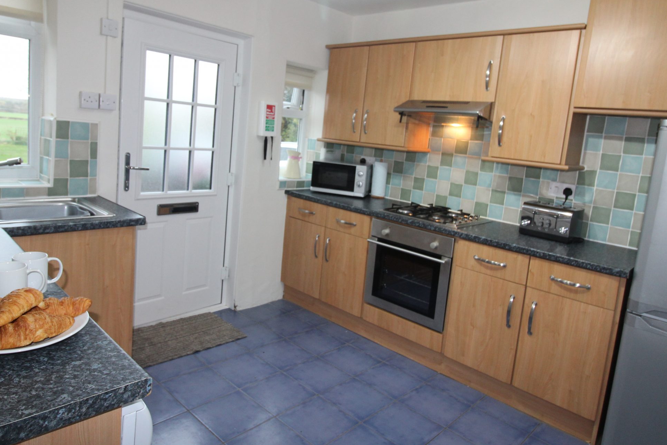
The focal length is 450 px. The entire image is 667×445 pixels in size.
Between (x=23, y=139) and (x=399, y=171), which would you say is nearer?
(x=23, y=139)

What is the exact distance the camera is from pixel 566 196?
9.37 ft

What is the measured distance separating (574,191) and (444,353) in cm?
128

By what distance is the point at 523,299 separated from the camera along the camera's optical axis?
97.7 inches

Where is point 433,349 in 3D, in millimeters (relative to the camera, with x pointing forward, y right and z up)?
(2915, 621, -793)

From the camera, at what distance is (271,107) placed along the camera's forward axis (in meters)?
3.34

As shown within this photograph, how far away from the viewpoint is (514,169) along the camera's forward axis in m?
3.07

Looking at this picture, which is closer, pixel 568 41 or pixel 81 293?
pixel 81 293

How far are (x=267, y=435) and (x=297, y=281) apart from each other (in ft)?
5.22

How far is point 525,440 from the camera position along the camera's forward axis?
2.36 metres

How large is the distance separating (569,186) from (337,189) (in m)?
1.63

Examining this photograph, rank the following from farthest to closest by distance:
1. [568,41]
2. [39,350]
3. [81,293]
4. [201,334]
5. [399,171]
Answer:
[399,171] > [201,334] > [568,41] > [81,293] > [39,350]

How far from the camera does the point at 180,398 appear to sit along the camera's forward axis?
2333 mm

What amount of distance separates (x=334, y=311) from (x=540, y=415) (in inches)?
58.6

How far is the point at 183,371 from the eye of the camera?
2.58m

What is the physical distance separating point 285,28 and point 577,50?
200 centimetres

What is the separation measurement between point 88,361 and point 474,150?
9.39 ft

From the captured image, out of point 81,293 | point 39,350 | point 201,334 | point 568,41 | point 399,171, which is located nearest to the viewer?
point 39,350

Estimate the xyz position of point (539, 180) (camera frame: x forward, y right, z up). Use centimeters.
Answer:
(296, 133, 28)

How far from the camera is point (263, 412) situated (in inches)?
91.0

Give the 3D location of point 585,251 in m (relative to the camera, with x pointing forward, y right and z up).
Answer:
(2.46, 1.33, -0.15)

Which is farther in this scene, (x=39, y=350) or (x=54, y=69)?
(x=54, y=69)

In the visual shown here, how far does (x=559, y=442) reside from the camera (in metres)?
2.38
